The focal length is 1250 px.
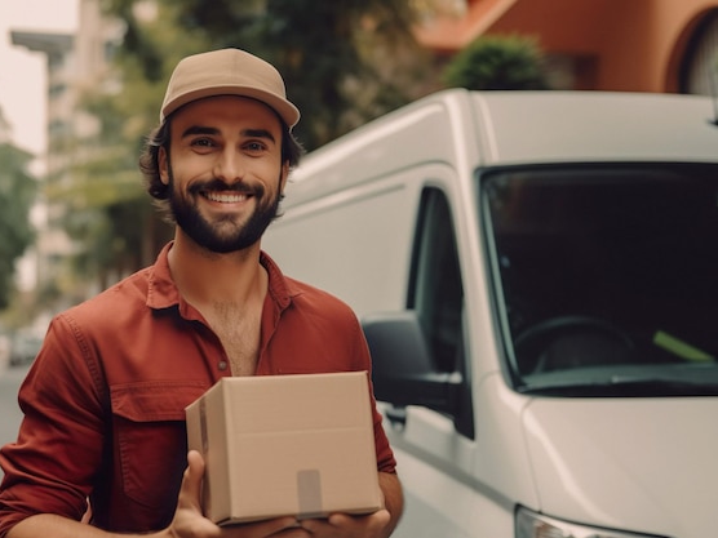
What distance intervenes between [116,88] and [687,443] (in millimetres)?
26599

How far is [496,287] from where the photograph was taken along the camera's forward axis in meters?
3.79

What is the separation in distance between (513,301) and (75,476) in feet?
6.07

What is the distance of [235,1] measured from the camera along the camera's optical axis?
1636 cm

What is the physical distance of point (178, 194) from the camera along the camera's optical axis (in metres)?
2.46

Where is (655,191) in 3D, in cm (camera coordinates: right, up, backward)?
(100, 26, -423)

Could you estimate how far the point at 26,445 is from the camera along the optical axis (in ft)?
7.57

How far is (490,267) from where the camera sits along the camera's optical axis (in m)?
3.84

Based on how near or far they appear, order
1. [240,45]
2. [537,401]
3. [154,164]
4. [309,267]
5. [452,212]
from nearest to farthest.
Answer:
[154,164] < [537,401] < [452,212] < [309,267] < [240,45]

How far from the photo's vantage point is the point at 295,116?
2565 millimetres

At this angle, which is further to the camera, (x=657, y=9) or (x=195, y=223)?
(x=657, y=9)

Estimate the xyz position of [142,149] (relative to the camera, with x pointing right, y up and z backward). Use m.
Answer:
(-0.48, 0.27, -2.78)

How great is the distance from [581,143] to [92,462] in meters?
2.36

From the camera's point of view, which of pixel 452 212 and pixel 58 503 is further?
pixel 452 212

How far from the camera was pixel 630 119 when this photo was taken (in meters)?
4.31

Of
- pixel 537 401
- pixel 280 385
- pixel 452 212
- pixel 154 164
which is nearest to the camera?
pixel 280 385

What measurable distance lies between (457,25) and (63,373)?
18581 millimetres

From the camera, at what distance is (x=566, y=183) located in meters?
4.23

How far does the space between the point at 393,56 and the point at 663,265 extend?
1407 cm

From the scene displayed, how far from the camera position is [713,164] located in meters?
4.24

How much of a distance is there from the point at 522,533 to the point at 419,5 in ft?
48.8

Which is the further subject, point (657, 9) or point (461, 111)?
point (657, 9)

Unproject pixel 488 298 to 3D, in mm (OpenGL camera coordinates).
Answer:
(389, -89, -3748)
